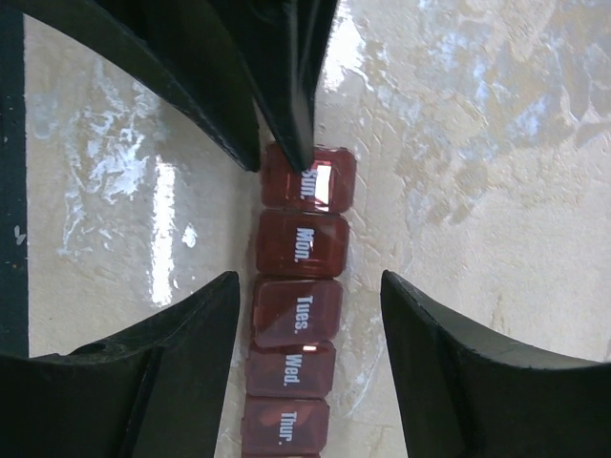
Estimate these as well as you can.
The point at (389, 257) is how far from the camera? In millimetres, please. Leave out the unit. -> 192
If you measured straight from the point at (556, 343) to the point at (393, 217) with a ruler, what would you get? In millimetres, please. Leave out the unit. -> 124
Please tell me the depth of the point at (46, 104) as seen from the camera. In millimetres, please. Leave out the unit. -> 162
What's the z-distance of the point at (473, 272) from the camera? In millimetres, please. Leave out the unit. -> 200
